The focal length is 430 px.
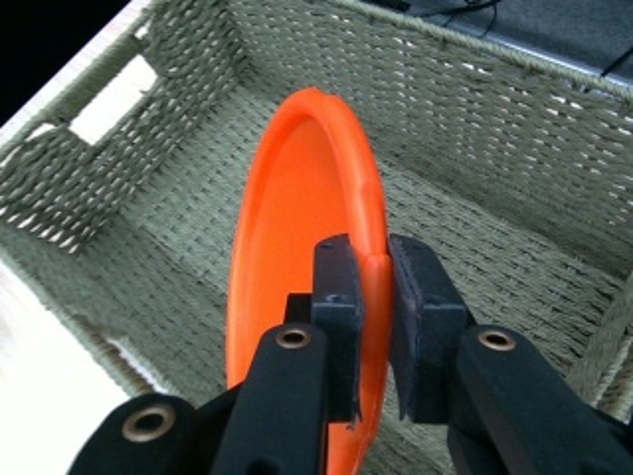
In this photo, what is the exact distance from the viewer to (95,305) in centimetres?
29.5

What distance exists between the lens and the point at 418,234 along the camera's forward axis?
0.32m

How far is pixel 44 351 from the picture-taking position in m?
0.37

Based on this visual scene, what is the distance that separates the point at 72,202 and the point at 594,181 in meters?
0.39

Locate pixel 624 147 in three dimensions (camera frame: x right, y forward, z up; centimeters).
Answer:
(16.8, 22.9, 4.9)

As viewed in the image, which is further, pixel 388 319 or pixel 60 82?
pixel 60 82

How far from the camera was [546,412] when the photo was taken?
5.2 cm

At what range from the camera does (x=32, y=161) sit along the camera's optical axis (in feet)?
1.05

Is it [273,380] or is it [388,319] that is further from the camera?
[388,319]

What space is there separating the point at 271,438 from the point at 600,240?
0.31 metres

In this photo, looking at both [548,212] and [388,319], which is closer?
[388,319]

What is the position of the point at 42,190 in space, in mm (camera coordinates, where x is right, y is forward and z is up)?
(-212, 335, 36)

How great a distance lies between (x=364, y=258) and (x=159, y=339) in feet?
0.94

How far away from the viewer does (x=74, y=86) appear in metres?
0.31

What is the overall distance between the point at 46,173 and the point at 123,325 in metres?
0.14

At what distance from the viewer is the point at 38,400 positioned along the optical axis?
13.91 inches

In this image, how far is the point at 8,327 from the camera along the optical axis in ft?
1.28

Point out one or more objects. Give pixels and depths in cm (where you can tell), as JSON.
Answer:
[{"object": "plate", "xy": [289, 246]}, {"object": "basket", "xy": [539, 169], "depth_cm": 28.6}]
